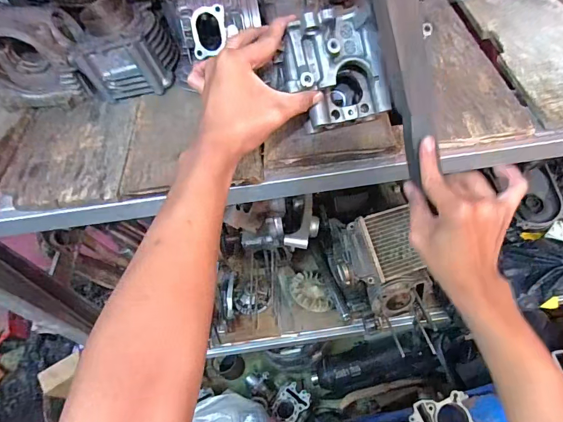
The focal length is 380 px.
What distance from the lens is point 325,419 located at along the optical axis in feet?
3.958

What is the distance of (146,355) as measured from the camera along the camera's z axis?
10.63 inches

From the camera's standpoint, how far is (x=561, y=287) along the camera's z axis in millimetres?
786

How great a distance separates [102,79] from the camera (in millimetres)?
584

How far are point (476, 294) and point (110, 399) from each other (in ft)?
0.986

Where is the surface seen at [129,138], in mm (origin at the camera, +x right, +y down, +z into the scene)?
(-194, -93, 550)

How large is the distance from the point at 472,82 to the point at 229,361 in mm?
1181

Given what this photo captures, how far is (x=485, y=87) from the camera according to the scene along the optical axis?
520mm

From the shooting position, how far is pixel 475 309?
0.329 m

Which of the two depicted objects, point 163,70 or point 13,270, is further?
point 13,270

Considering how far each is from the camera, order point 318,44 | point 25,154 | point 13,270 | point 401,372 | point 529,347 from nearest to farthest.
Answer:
1. point 529,347
2. point 318,44
3. point 25,154
4. point 13,270
5. point 401,372

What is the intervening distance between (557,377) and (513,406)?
46 mm

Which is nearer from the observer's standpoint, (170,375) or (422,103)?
(170,375)

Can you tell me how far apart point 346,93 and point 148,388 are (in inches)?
15.28

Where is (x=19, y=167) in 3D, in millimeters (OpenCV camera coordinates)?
(-320, -50, 539)

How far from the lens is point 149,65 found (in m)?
0.566

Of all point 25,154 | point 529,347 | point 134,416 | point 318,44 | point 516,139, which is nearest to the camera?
point 134,416

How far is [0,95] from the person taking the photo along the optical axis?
0.601 metres

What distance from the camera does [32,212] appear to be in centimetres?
50.5

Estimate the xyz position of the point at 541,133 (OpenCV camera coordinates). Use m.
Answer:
(0.339, -0.101, 0.463)

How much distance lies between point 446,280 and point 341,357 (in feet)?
3.273

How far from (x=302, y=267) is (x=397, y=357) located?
1.648 feet

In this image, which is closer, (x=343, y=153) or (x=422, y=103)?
(x=422, y=103)
